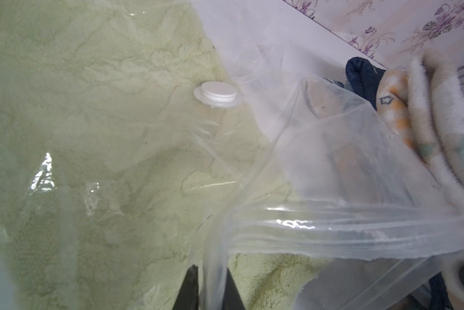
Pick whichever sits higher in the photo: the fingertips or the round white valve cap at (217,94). the round white valve cap at (217,94)
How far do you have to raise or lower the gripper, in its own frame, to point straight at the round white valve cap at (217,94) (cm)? up 3.7 cm
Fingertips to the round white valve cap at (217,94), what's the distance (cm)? approximately 18.3 cm
